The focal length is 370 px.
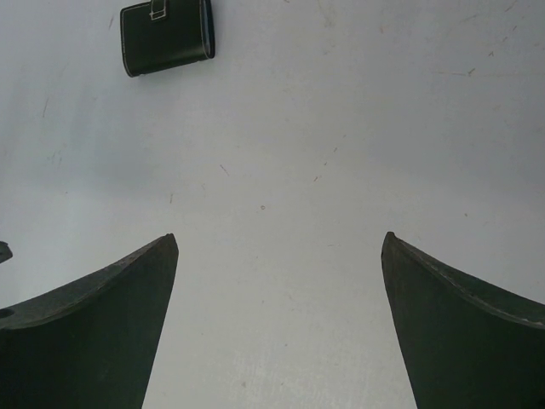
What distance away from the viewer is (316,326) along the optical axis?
0.315m

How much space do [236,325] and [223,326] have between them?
13 millimetres

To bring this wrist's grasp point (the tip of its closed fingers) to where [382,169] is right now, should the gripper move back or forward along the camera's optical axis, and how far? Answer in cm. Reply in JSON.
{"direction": "forward", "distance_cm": 16.4}

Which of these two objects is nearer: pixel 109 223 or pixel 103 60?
pixel 109 223

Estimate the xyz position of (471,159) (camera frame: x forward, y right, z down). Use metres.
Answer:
(0.289, 0.160, -0.036)

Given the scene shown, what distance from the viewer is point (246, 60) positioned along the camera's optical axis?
0.378m

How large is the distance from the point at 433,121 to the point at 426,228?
9.1 cm

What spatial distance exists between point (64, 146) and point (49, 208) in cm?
7.8

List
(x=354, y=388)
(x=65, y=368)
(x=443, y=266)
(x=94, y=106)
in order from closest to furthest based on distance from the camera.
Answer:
(x=65, y=368) → (x=443, y=266) → (x=354, y=388) → (x=94, y=106)

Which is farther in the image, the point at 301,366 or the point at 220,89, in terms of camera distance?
the point at 220,89

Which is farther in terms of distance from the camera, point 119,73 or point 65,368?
point 119,73

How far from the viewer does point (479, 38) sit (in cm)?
30.0

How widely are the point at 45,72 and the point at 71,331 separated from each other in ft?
1.727

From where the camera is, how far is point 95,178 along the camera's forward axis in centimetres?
43.0

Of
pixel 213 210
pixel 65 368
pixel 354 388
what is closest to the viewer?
pixel 65 368

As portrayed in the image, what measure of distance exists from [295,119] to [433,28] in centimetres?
14.4

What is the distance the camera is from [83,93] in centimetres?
45.7

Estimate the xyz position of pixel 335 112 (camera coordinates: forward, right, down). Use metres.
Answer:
(0.336, 0.058, -0.085)

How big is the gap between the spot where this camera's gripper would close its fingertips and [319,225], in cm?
18.1

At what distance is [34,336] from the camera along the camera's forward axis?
0.065 meters

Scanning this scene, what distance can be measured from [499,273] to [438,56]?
186 mm

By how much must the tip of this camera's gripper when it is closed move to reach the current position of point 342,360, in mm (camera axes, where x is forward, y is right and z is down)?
(154, 56, 113)

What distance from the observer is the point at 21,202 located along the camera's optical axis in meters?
0.470

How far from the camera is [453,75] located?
30.3 centimetres

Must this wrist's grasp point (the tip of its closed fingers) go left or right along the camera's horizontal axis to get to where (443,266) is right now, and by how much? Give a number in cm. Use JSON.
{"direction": "right", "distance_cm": 4.9}

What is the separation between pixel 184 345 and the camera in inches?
14.11

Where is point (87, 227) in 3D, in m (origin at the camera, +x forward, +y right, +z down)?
(0.424, -0.212, 0.027)
